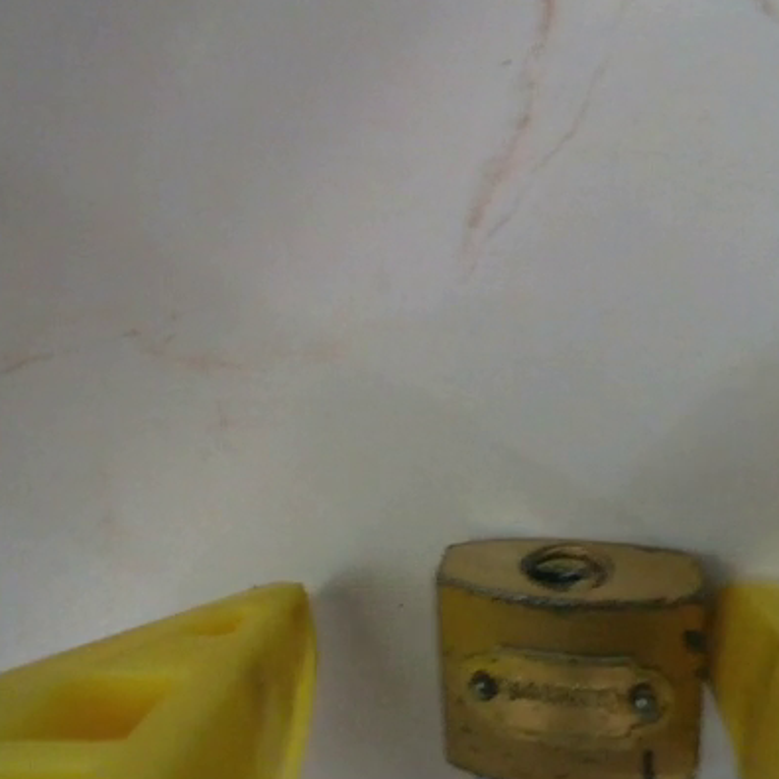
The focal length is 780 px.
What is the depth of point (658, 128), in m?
0.08
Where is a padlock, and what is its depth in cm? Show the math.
Location: (573, 642)
Edges: (443, 668), (707, 668)
Size in pixels = 707 - 443 = 264 px
True size: about 2.9 cm
Distance from the camera = focal length * true size / size in pixels = 780 * 2.9 / 264 = 8.6 cm
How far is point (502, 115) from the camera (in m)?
0.08
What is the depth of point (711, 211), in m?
0.08
